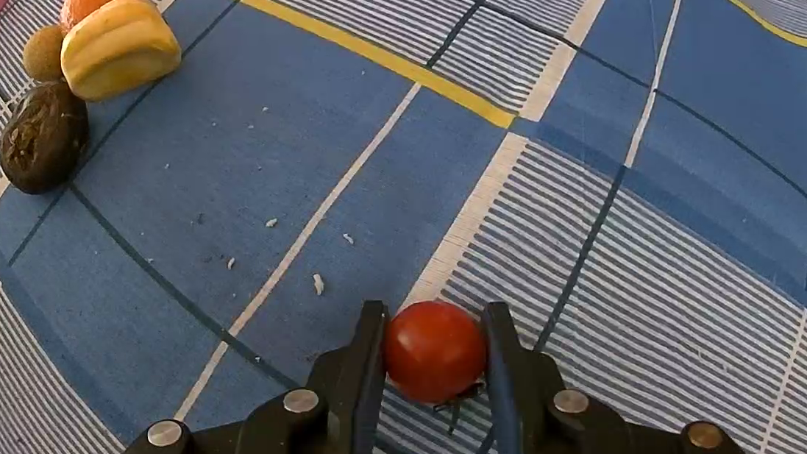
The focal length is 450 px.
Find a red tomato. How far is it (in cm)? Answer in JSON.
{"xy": [433, 346], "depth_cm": 10.4}
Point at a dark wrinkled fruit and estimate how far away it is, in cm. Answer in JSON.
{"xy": [57, 143], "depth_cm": 12.0}
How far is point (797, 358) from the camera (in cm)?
11.9
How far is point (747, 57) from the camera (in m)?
0.177
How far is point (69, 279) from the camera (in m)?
0.117
